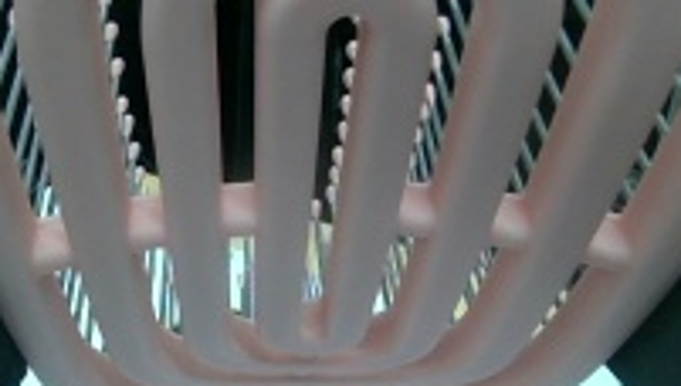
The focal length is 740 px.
From the lens, point (499, 231) is about seventy-eight millimetres away.
The real-world distance between point (25, 269) and point (106, 245) is approximately ten millimetres.
The estimated distance from point (303, 350) to point (499, 231) is twenty-seven millimetres.
distance from point (387, 384) to point (42, 255) is roughly forty-six millimetres
The camera depth at point (106, 245) is seventy-four millimetres.
Between point (642, 42) and point (303, 350), the more distant from the lens is point (303, 350).
